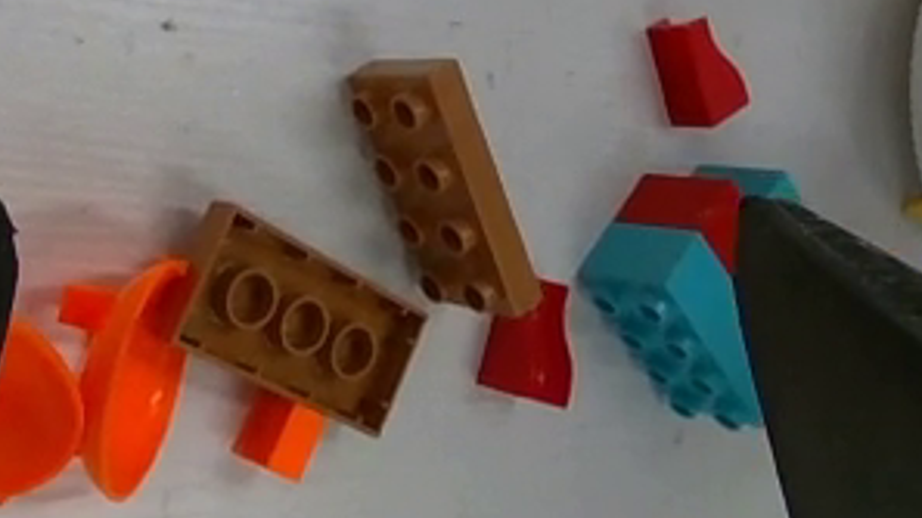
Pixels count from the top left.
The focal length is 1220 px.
Horizontally in the camera view, the space between the red block near (703, 88) and the orange round lego near (35, 417) lies on which side of the orange round lego near (35, 417), left or right?
Answer:
right
In 'from the camera, the red block near (703, 88) is on the ___ of the orange round lego near (35, 417)', which option is incorrect, left or right?
Answer:
left
Is it correct to say that the orange round lego near (35, 417) sits farther from the camera than the red block near (703, 88)?
Answer:
no
Rotating the picture 90 degrees counterclockwise, which would sit farther left, the orange round lego near (35, 417) or the red block near (703, 88)?
Answer:
the red block
Does the red block near (703, 88) fall short of being as close to the camera as the orange round lego near (35, 417)?
Answer:
yes
